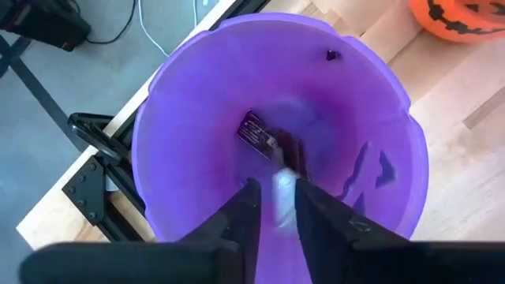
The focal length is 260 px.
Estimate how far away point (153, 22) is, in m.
1.181
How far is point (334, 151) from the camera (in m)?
0.259
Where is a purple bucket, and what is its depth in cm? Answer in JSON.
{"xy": [197, 94], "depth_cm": 19.6}
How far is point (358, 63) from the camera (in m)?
0.149
